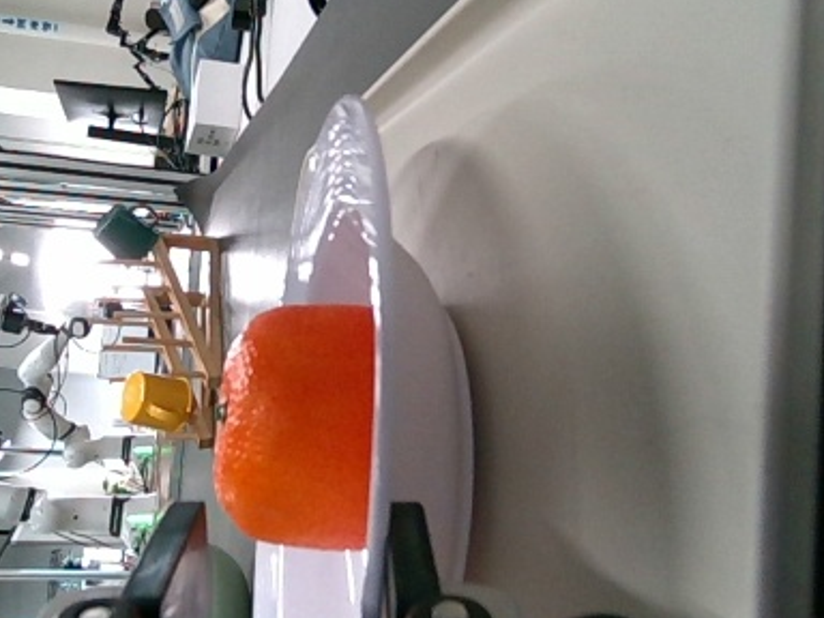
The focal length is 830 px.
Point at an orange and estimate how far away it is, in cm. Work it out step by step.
Pixel: (295, 438)
Endpoints: (291, 543), (297, 305)
Span in the image = √((297 - 291)² + (543 - 305)²) = 238 px
Actual span ≈ 6.1 cm
Distance = focal length × actual span / span in the image = 830 × 6.1 / 238 = 21.3 cm
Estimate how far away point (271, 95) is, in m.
0.74
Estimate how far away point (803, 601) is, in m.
0.10
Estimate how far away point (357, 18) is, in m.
0.42
